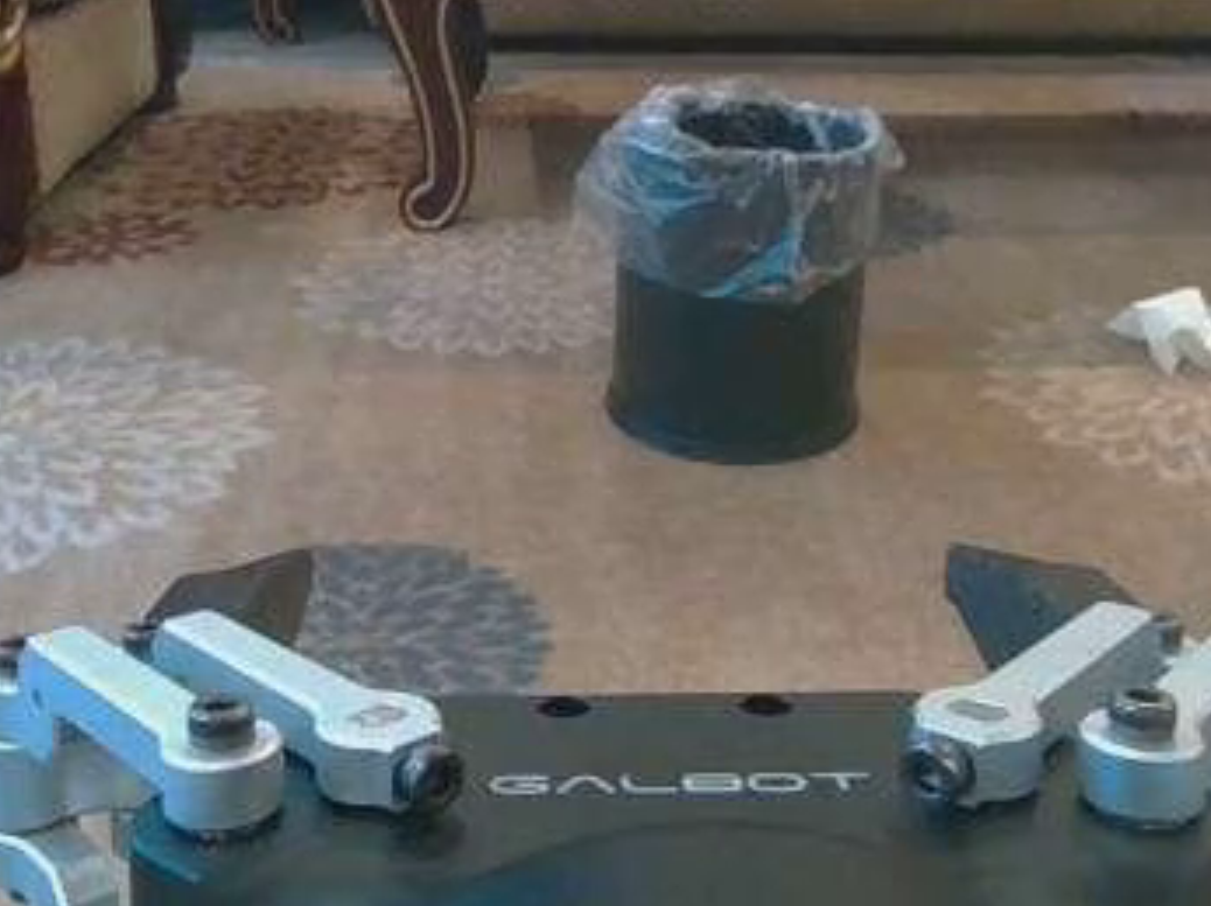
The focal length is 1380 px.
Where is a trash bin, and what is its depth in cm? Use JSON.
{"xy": [733, 190], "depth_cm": 107.7}
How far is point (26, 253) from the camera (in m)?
1.637
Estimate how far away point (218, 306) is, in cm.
148.4
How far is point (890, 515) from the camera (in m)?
1.075
